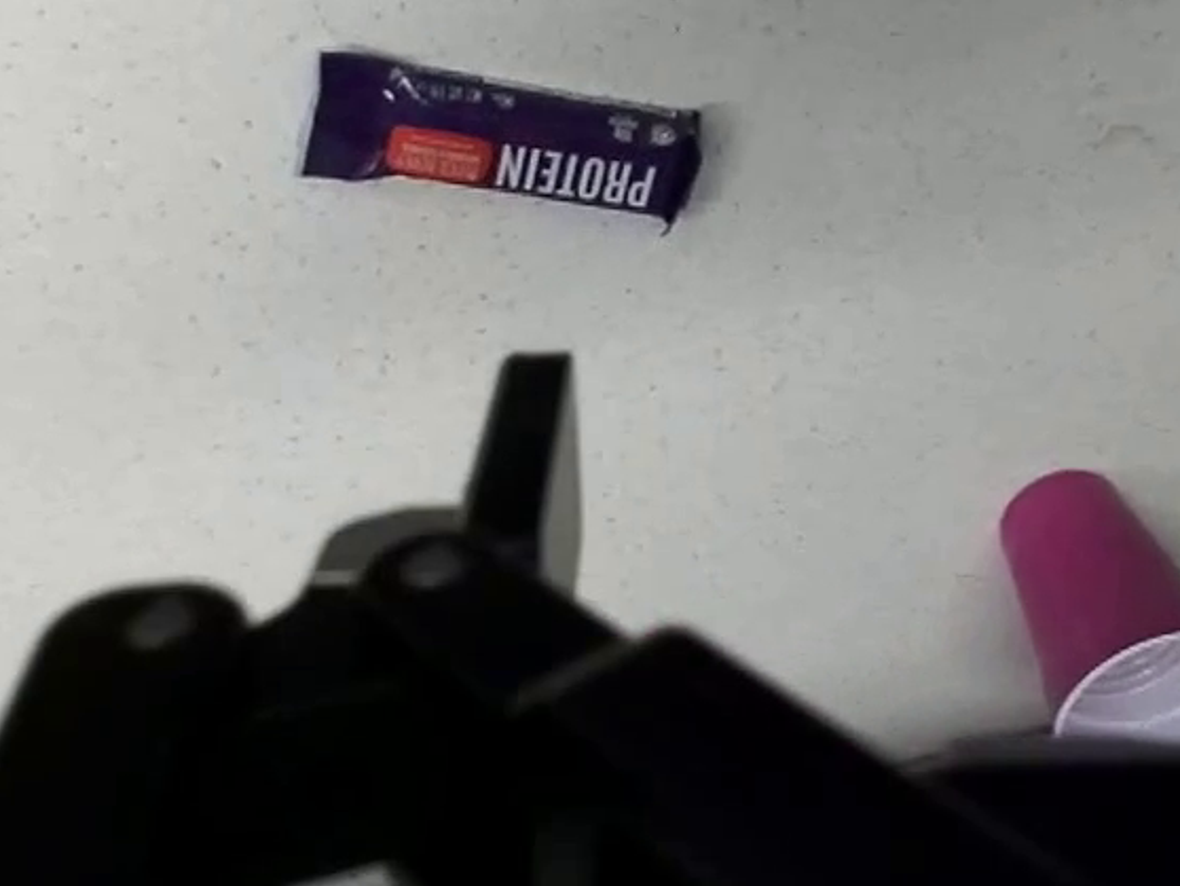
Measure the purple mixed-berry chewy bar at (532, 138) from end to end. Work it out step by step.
True span ~ 13.6 cm
Edge pixels: (317, 112), (701, 160)
Apparent span = sqrt((701 - 317)**2 + (160 - 112)**2) = 387 px
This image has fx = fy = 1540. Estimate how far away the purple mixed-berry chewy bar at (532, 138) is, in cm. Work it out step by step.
Depth = focal length * true span / apparent span = 1540 * 13.6 / 387 = 54.1 cm
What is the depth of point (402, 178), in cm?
56.3
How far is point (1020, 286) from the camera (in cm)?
63.4
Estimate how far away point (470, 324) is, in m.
0.600
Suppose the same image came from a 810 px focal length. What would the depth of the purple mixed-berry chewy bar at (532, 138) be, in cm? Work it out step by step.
Depth = focal length * true span / apparent span = 810 * 13.6 / 387 = 28.5 cm
